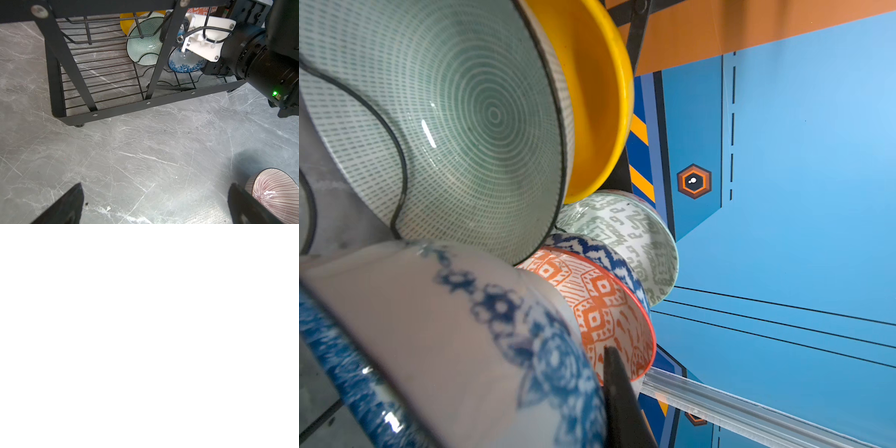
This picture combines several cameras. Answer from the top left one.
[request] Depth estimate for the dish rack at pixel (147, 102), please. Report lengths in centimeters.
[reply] 28.4 cm.
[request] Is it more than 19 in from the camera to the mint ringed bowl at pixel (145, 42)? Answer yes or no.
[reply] no
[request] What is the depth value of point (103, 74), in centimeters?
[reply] 34.5 cm from the camera.
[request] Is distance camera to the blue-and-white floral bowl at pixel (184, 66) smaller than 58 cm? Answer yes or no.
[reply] yes
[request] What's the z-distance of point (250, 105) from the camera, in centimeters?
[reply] Roughly 38.6 cm from the viewpoint.
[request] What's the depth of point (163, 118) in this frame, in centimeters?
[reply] Maybe 33.9 cm.
